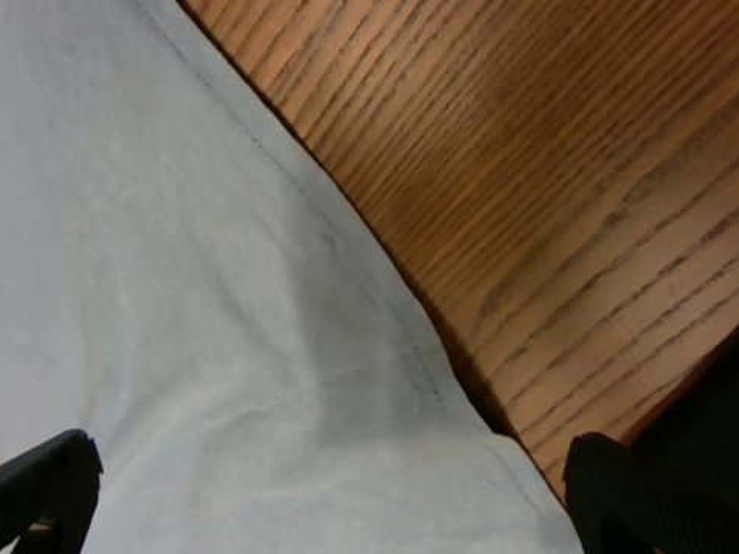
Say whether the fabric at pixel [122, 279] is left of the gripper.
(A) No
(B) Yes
(B) Yes
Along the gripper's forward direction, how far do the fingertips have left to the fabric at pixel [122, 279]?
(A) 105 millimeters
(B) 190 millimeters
(A) 105 millimeters
